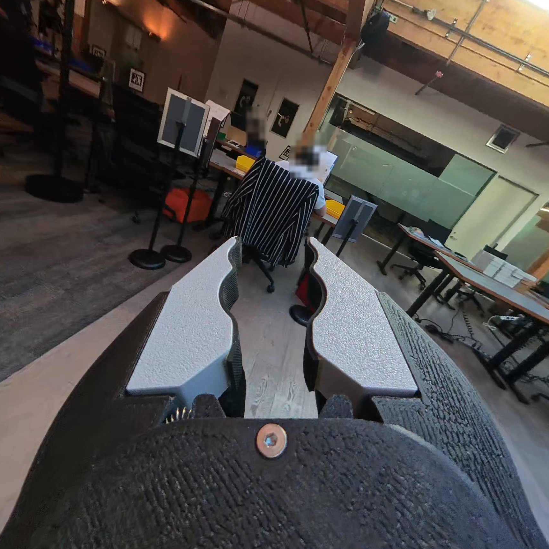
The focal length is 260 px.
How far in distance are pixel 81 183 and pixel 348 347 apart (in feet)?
10.330

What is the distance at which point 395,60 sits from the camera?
4686 mm

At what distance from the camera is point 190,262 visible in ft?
6.957

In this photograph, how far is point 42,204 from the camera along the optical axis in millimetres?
1928

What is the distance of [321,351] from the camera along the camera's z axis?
7.3 centimetres

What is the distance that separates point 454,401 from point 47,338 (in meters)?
1.527

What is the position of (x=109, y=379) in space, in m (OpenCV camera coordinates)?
(-0.042, 0.027, 0.066)

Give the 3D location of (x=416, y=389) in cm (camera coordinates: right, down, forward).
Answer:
(3.5, 2.8, 6.5)

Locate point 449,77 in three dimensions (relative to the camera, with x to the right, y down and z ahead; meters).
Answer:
(3.099, -3.478, 4.400)

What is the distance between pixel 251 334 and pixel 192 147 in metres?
1.256

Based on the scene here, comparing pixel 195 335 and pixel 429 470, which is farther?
pixel 195 335

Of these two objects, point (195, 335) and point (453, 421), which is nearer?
point (453, 421)

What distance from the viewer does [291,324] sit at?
2.009m

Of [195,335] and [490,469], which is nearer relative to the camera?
[490,469]

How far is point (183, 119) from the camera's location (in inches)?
58.55

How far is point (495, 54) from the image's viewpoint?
365.9 centimetres

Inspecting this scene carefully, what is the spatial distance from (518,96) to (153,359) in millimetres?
5981

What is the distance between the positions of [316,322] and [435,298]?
17.074 feet

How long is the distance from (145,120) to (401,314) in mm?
2436

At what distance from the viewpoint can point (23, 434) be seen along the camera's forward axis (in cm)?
86.9

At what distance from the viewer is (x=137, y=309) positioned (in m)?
1.490
